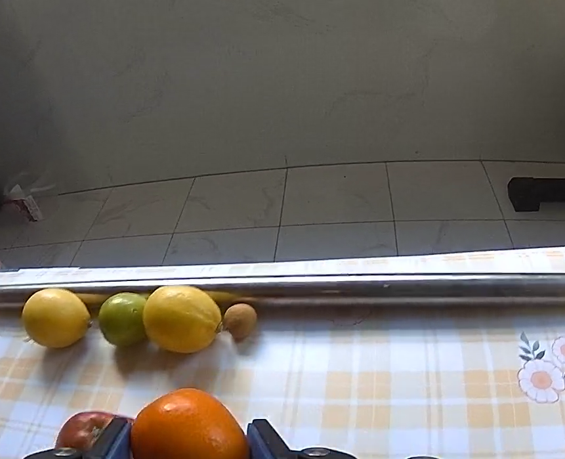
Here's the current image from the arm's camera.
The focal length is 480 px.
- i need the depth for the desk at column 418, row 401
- Somewhere near 0.329 meters.
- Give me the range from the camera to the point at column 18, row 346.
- Looks like 0.427 meters.
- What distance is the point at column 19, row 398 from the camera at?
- That's 0.375 meters.
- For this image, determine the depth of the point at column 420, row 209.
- I'd estimate 1.275 meters.
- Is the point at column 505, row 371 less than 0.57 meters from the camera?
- Yes
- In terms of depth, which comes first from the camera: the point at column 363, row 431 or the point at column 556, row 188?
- The point at column 363, row 431 is closer to the camera.
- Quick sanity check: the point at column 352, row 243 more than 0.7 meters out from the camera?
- Yes
